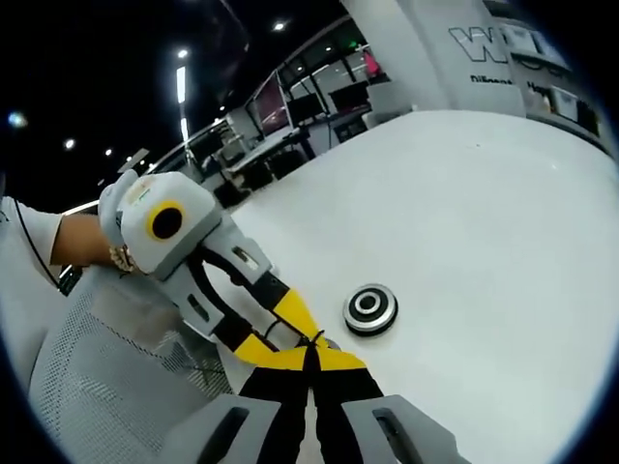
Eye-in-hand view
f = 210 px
Input: What's the z-distance of the loose wheel at [369, 307] from the camera?
Output: 14.2 cm
Input: What's the z-distance of the surface at [361, 249] from the camera?
Output: 22.0 cm
Input: What's the z-distance of the surface at [240, 195] from the camera?
Output: 341.1 cm
Input: What's the z-distance of the surface at [310, 213] from the camera?
Output: 33.3 cm
Input: What's the z-distance of the surface at [402, 375] from the camera?
Output: 10.9 cm
Input: What's the z-distance of the surface at [166, 106] from the camera?
Output: 231.0 cm
Input: Is the camera more than 20 cm away from the surface at [325, 206]?
Output: yes
